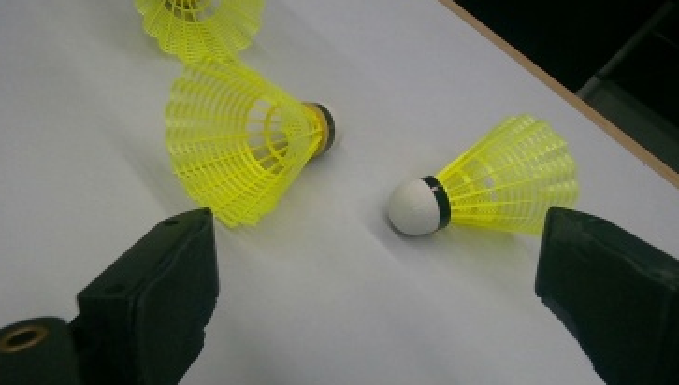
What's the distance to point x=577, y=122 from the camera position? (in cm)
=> 37.3 centimetres
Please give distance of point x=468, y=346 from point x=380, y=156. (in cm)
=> 11.2 centimetres
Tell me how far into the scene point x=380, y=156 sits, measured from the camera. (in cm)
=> 23.4 centimetres
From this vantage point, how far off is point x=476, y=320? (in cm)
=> 18.0 centimetres
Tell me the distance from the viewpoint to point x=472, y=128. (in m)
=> 0.293 metres
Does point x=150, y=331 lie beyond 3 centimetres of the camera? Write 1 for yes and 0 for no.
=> 1
